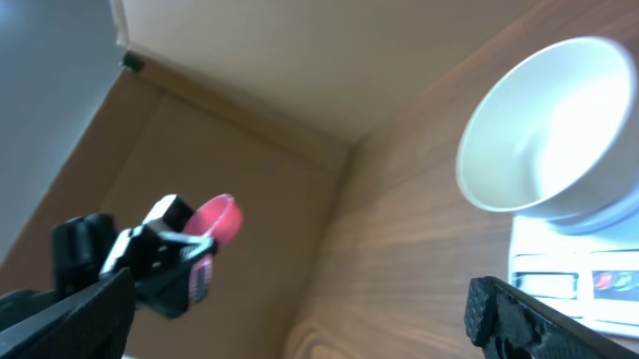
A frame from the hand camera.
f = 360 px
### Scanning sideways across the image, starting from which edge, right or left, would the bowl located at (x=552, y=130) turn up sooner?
Right.

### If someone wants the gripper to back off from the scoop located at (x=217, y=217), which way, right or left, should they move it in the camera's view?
Right.

